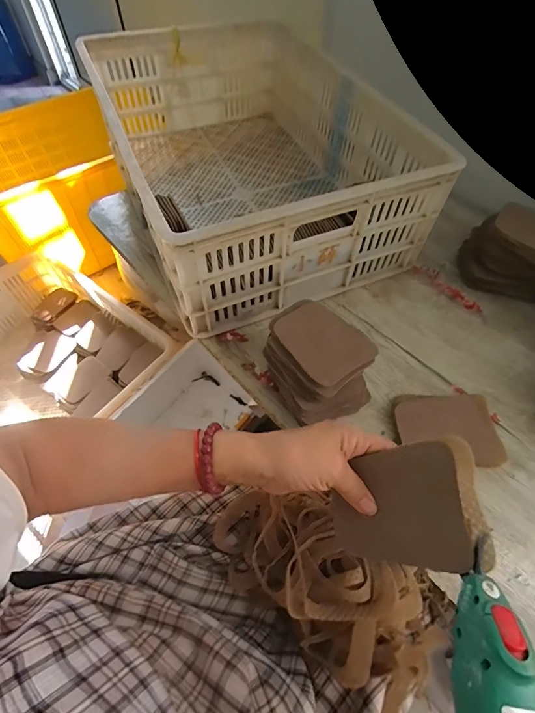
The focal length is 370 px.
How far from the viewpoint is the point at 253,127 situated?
0.916 m

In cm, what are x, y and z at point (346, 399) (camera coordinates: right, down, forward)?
(9.2, 5.0, 43.0)

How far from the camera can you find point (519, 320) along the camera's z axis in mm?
585

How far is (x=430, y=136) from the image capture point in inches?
20.82

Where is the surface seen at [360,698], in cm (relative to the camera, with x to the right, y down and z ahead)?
(8.4, 30.8, 33.2)

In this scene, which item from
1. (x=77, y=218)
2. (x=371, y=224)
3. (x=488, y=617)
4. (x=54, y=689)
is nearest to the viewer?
(x=54, y=689)

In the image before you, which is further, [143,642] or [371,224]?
[371,224]

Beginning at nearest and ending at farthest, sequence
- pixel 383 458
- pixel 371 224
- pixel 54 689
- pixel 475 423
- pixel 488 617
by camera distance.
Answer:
pixel 54 689, pixel 488 617, pixel 383 458, pixel 475 423, pixel 371 224

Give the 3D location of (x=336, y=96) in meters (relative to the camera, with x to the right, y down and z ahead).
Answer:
(0.128, -0.481, 0.682)

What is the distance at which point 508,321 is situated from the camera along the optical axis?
0.584 meters

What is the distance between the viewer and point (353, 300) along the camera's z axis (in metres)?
0.601

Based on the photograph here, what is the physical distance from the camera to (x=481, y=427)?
0.460 meters

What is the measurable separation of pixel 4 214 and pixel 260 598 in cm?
120.0

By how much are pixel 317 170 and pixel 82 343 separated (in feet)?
2.636

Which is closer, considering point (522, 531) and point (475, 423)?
point (522, 531)

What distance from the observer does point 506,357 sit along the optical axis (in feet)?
1.778

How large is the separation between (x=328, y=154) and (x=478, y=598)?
79.6 centimetres

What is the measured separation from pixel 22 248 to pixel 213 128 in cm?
74.2

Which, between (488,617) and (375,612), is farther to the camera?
(375,612)

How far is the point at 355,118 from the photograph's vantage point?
2.150 feet

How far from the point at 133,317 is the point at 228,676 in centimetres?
92.1

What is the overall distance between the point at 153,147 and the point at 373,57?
0.550 metres

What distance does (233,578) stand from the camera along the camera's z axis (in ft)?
1.288
